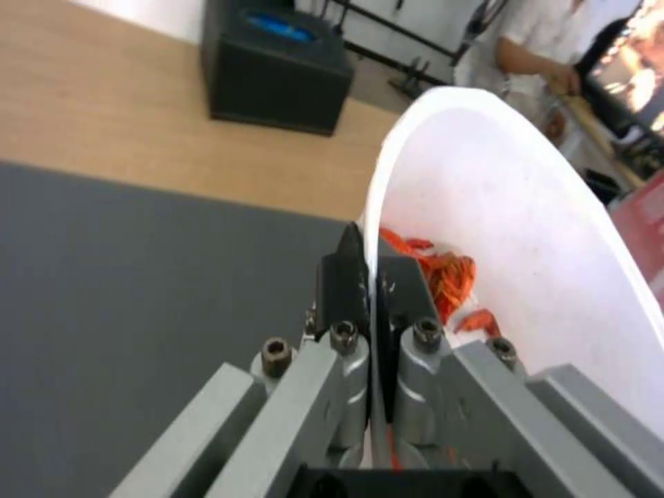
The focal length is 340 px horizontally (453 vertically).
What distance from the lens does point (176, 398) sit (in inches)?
11.07

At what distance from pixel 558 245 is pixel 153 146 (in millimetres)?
452

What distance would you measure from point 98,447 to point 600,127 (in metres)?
1.890

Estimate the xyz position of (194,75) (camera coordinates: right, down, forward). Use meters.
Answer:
(-0.221, -0.212, 0.539)

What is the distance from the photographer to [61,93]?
1.524 ft

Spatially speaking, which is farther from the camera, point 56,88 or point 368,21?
point 368,21

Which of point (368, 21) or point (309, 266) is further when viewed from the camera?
point (368, 21)

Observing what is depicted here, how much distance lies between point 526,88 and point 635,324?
193.8cm

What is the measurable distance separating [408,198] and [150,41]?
0.527 meters

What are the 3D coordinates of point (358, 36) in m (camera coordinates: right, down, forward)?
(0.225, -1.398, 2.924)

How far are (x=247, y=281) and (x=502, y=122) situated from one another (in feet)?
0.875

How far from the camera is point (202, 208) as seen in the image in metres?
0.390

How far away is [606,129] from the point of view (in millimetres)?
1479

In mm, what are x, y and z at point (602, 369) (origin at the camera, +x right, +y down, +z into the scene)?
(166, 55, 208)

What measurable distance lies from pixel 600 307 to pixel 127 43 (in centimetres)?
63.8

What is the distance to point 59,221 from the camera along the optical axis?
1.028 ft

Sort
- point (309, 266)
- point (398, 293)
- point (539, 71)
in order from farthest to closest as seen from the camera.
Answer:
point (539, 71) > point (309, 266) > point (398, 293)

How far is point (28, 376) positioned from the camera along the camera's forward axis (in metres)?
0.246

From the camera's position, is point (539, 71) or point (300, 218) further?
point (539, 71)

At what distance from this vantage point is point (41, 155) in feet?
1.343

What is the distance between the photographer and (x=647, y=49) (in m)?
1.190

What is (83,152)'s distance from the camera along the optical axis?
1.413ft

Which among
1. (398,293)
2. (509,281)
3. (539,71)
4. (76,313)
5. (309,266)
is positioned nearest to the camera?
(398,293)
